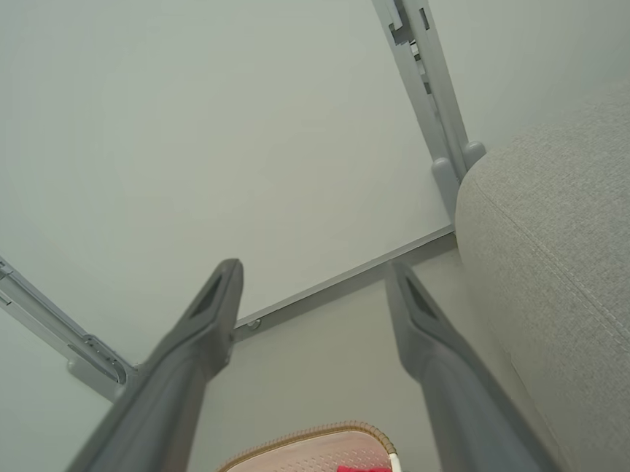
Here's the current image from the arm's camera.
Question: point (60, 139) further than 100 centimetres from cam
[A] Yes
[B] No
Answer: B

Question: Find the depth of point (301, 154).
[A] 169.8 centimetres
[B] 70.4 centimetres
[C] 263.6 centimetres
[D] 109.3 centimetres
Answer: B

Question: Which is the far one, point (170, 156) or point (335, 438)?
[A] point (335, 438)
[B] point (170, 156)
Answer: B

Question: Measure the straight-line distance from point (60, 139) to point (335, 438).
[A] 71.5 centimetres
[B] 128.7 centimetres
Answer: A

